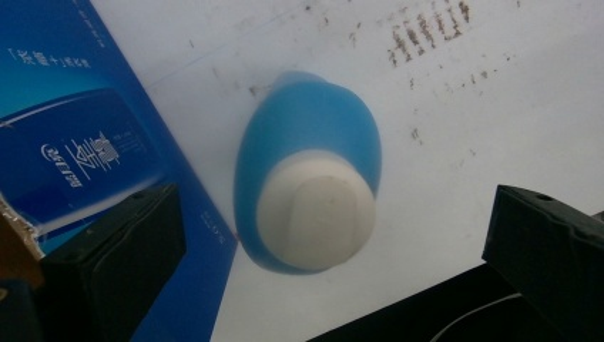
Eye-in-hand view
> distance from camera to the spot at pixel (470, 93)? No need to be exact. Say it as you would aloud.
Two hundred sixty-four millimetres.
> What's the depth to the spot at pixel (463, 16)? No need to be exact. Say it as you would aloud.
Two hundred forty-five millimetres.
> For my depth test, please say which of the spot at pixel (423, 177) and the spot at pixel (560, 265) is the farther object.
The spot at pixel (423, 177).
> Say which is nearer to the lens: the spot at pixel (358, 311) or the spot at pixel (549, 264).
The spot at pixel (549, 264).
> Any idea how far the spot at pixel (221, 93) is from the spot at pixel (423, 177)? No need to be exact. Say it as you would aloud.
One hundred ninety-four millimetres.
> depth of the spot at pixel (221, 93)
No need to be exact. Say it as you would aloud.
Two hundred fifty-one millimetres.
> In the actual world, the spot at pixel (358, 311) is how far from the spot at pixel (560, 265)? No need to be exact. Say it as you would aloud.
Two hundred eighty-eight millimetres.
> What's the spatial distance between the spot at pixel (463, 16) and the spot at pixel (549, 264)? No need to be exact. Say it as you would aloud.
Two hundred thirty-nine millimetres.
